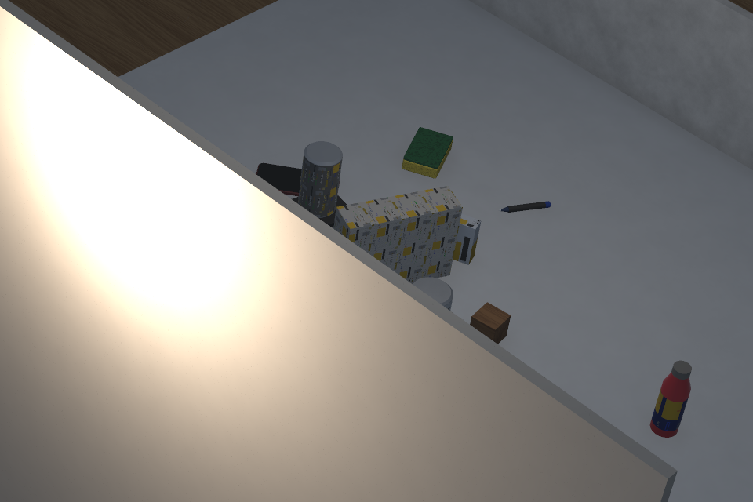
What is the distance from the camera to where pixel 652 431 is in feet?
10.176

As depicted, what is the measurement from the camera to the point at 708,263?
3.446 metres

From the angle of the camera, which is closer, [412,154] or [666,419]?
[666,419]

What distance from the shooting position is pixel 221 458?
2952mm

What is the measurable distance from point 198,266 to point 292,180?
2.405 ft

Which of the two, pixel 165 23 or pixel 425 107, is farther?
pixel 165 23

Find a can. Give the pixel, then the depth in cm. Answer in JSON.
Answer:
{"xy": [320, 178], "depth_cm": 319.9}

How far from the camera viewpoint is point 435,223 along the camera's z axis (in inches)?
127.32

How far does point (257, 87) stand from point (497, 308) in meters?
0.770

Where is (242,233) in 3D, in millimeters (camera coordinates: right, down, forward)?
(-187, -25, 2651)

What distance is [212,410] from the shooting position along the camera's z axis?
290.9 centimetres

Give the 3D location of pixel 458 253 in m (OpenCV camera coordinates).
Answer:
(0.145, 0.005, 3.357)

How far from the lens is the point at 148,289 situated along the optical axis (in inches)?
113.64

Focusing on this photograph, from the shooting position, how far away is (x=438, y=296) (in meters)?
3.127

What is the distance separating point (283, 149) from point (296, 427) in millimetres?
907

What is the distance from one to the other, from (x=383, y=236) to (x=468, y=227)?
0.186m

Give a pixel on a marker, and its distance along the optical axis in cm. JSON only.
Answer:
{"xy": [526, 206], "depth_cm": 349.1}

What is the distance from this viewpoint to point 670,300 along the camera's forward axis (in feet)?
11.011

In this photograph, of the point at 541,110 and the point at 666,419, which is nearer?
the point at 666,419
